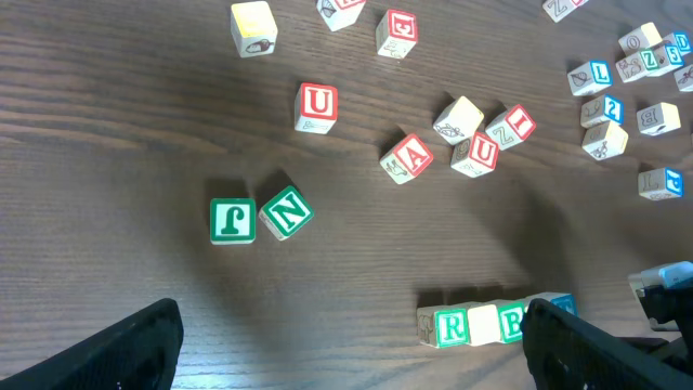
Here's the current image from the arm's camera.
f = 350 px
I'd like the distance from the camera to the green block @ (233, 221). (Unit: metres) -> approximately 0.248 m
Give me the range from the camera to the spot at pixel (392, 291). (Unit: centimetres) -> approximately 30.8 cm
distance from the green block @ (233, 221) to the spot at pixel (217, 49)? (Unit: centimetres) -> approximately 15.6 cm
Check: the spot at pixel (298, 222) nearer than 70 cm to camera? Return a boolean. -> true
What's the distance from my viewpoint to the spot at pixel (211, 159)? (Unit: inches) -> approximately 11.0 in
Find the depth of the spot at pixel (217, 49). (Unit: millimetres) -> approximately 300 mm
